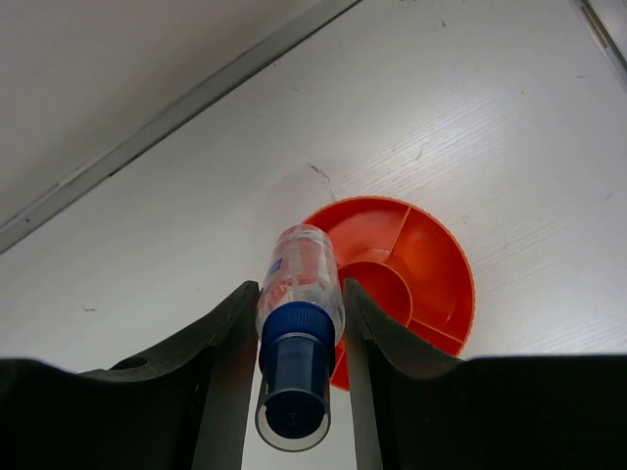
What distance separates the blue cap at (297, 321) from the camera? Measure in centimetres. 11.9 cm
How far into the scene is the point at (532, 400), counting from the camera? Measure in centimetres. 3.1 cm
What is the distance between the camera and the point at (531, 42)? Measure in centimetres. 33.7 cm
So which is further, the point at (147, 141) or the point at (392, 48)? the point at (147, 141)
Which of the metal strip at (176, 113) and the point at (605, 84) is the camera farther from? the metal strip at (176, 113)
